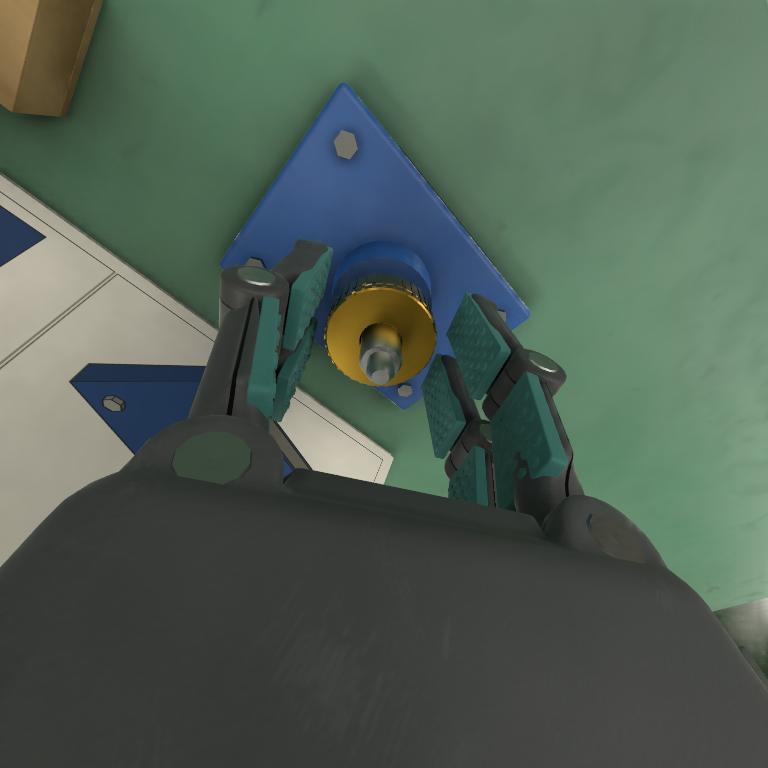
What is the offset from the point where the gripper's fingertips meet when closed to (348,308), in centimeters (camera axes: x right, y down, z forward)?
(-1.3, -1.3, -0.7)

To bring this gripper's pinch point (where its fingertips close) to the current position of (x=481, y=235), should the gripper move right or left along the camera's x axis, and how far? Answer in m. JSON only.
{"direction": "right", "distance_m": 0.052}

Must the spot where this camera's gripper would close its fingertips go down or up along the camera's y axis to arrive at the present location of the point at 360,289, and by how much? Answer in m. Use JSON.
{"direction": "up", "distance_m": 0.019}

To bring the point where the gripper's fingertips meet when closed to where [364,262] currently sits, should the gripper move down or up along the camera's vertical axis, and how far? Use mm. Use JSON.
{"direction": "up", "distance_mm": 38}

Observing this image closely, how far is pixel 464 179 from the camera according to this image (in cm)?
15.6

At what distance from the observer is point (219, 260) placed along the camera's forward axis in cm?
17.9

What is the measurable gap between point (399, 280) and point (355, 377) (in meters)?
0.043

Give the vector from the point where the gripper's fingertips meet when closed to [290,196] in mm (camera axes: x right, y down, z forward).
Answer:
(-42, -70, 20)

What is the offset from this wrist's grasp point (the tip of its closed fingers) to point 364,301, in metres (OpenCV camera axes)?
(-0.007, -0.015, -0.008)

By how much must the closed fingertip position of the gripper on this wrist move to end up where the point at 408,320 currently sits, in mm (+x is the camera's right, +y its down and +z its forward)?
(10, -9, -4)

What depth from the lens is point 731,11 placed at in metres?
0.124

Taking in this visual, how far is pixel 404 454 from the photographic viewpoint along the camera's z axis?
26.9 cm

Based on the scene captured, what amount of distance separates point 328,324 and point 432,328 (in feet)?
0.131

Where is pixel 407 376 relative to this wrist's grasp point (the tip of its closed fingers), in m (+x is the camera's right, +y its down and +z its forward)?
(0.011, 0.012, 0.011)

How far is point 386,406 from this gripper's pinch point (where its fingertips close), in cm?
11.5

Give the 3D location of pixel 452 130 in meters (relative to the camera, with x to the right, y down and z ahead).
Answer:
(0.030, -0.113, 0.146)

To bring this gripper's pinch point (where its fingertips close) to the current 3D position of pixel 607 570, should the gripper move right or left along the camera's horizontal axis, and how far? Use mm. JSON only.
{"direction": "right", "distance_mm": 28}

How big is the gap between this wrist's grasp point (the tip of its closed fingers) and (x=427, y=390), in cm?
3.5

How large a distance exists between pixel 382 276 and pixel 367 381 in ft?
0.143

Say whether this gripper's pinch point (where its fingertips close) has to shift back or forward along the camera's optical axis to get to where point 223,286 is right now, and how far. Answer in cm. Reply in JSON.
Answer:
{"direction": "back", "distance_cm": 5.3}
